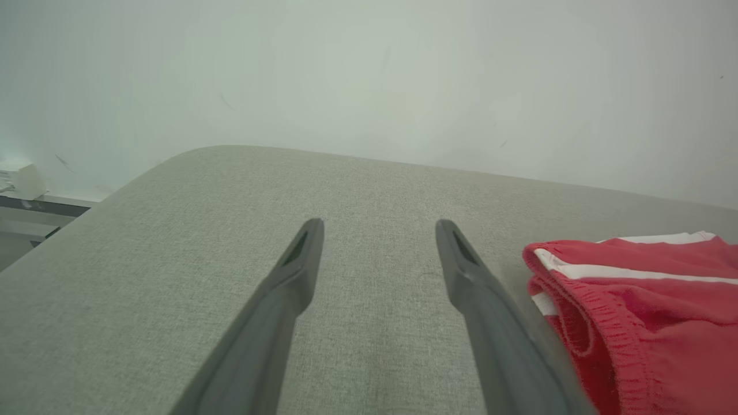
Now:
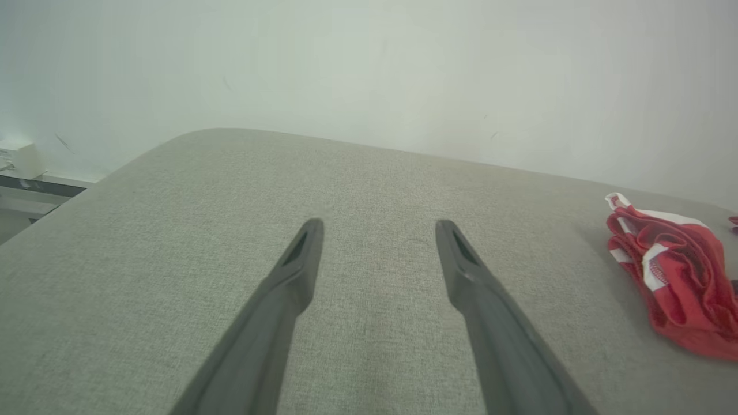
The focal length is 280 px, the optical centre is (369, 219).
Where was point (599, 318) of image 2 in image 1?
hidden
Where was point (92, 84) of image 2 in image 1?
[90, 103]
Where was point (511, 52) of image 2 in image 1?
[510, 50]
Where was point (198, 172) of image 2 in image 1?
[196, 189]
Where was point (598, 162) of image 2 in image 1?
[604, 158]
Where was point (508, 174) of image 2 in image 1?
[514, 176]
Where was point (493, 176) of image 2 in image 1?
[498, 178]
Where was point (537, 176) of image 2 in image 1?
[544, 176]
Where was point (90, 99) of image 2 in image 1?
[88, 118]
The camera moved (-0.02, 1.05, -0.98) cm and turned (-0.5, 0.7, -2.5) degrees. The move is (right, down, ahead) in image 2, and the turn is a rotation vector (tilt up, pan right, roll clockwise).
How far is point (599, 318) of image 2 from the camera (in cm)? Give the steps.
In image 1: hidden, so can't triangulate
Depth: about 22.0 cm
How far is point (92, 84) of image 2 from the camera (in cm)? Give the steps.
In image 1: (90, 103)
Lens distortion: too large to triangulate
Depth: about 59.4 cm
